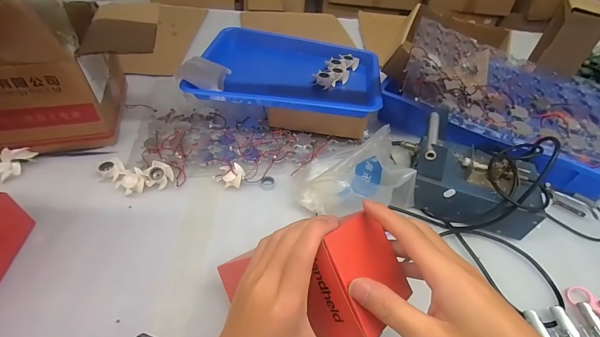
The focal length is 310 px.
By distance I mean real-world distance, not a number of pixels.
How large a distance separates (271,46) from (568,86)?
0.624 metres

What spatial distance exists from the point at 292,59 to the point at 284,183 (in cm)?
31.1

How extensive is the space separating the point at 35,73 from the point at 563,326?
0.780 m

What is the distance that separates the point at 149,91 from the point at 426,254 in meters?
0.654

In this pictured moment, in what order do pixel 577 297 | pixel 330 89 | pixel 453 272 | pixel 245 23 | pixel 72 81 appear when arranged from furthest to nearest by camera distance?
pixel 245 23, pixel 330 89, pixel 72 81, pixel 577 297, pixel 453 272

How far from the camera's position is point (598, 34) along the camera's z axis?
601 mm

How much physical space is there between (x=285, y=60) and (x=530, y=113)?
0.482 m

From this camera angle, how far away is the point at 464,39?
26.28 inches

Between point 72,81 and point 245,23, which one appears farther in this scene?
point 245,23

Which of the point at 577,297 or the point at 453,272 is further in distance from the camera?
the point at 577,297

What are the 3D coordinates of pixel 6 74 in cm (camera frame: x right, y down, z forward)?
(-41.2, -13.1, 43.0)

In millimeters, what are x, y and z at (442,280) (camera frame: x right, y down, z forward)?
(93, 74, 201)

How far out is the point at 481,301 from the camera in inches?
7.54

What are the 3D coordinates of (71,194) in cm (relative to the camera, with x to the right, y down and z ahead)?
(-35.5, 4.1, 47.7)

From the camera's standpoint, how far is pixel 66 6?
0.545 m

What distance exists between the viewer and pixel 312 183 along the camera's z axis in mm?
473

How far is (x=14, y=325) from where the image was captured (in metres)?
0.350

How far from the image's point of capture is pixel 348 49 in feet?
2.130

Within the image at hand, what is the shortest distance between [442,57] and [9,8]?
2.163 feet

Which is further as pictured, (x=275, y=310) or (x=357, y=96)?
(x=357, y=96)

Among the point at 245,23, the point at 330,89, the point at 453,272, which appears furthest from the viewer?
the point at 245,23

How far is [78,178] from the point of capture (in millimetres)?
496

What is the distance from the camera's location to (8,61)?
0.419 meters
